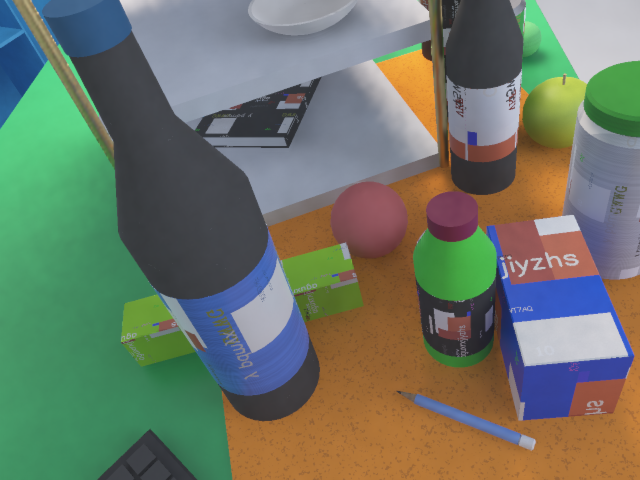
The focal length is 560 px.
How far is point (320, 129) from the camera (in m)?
0.622
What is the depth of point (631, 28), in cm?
194.9
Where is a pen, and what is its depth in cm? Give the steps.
Location: (471, 420)
Opposite edges: (397, 391), (534, 445)
Size in pixels = √((534 - 397)² + (445 - 391)²) = 147 px
Physical size ≈ 9.5 cm
Distance = focal length · physical size / size in pixels = 560 · 9.5 / 147 = 36.2 cm
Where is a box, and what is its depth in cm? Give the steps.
Location: (556, 322)
Opposite edges: (536, 220), (582, 415)
Size in pixels = √((582 - 536)² + (415 - 220)²) = 200 px
Physical size ≈ 13.2 cm
Distance = focal length · physical size / size in pixels = 560 · 13.2 / 200 = 37.0 cm
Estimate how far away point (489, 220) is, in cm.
50.4
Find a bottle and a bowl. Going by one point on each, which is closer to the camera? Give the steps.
Bottle: pixel (191, 222), depth ≈ 27.7 cm
Bowl: pixel (298, 14), depth ≈ 50.4 cm
Compare the depths: 27.7 < 50.4
Closer to the camera: bottle
